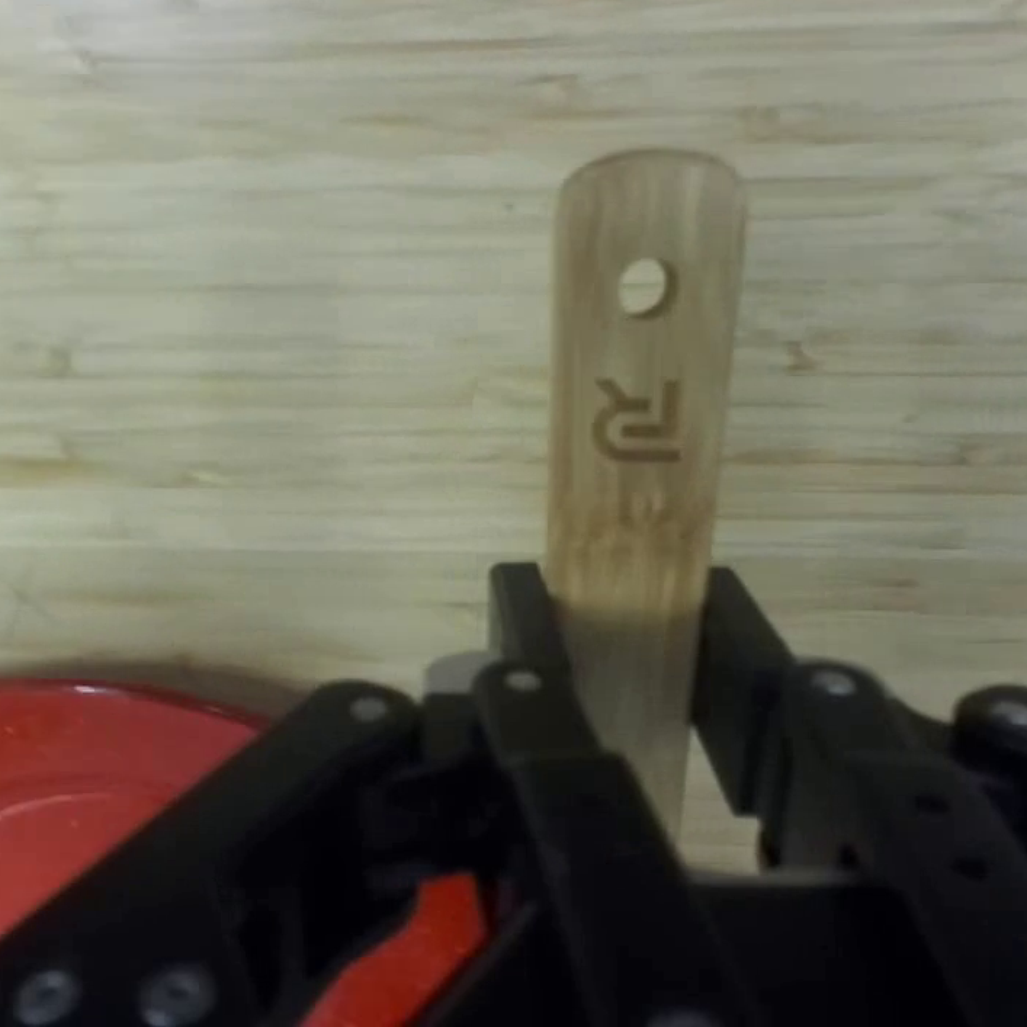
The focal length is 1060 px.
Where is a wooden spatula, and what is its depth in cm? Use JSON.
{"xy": [654, 215], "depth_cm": 14.2}
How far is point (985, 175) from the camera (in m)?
0.22
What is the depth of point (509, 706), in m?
0.12
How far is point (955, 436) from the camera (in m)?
0.24
